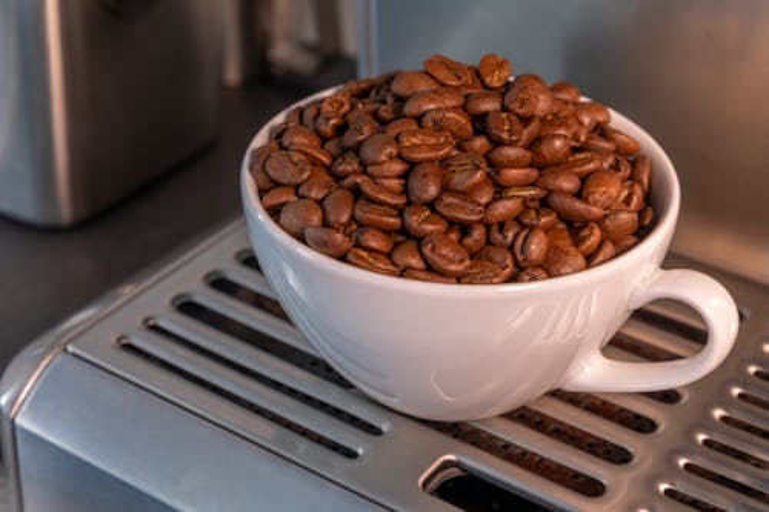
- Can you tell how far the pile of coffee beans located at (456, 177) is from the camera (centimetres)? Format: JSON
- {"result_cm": 35}
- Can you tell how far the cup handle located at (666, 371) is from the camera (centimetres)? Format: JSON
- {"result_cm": 36}
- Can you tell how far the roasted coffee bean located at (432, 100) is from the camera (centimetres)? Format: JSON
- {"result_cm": 37}
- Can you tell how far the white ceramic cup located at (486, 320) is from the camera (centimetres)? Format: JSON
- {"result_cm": 34}
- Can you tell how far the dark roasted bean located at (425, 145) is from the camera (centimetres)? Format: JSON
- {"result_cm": 36}
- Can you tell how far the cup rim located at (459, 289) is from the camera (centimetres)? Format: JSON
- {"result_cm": 33}
